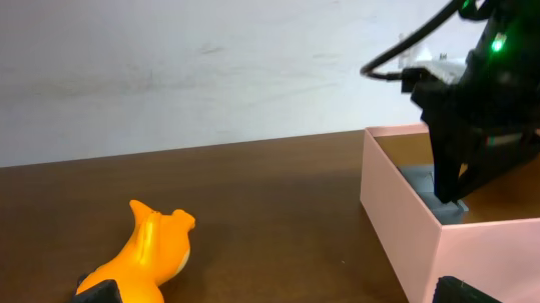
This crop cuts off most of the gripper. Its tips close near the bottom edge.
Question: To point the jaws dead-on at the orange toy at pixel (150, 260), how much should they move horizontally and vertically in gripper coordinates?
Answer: left by 112mm, down by 111mm

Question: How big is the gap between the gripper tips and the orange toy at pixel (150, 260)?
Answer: 216mm

